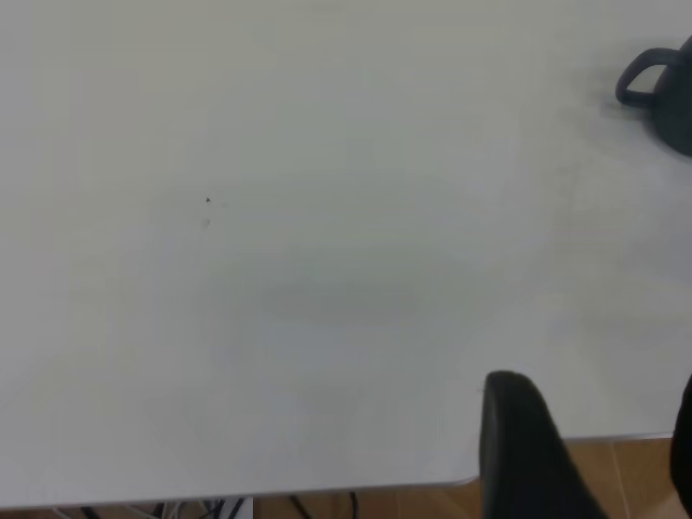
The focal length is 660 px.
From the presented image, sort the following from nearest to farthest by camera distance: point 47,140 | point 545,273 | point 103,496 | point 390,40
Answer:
point 103,496 → point 545,273 → point 47,140 → point 390,40

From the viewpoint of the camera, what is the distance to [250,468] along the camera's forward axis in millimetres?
460

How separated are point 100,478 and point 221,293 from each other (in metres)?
0.154

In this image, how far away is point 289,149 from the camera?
0.572m

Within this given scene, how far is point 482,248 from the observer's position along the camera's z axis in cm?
52.8

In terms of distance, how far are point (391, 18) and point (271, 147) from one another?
18.0 cm

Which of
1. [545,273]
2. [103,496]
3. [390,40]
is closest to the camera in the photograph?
[103,496]

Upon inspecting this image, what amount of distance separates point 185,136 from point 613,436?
0.417 meters

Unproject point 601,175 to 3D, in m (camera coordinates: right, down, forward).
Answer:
(0.206, -0.076, 0.554)

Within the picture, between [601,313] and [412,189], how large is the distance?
17.7 centimetres

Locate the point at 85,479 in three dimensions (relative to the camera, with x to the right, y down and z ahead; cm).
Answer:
(-18.4, 14.6, 46.0)

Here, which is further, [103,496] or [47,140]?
[47,140]

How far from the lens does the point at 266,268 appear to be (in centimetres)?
52.4

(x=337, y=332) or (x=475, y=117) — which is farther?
(x=475, y=117)

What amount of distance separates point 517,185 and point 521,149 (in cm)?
3.6

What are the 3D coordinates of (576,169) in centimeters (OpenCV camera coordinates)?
(18.7, -8.2, 55.7)

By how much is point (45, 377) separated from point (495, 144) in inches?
15.84

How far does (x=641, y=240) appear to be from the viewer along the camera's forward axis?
52.8 centimetres

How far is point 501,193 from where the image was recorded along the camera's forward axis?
0.549 m

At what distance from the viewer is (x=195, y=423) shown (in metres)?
0.474

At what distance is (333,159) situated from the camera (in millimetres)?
567

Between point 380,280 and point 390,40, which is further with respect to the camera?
point 390,40

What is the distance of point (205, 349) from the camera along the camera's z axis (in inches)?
19.56
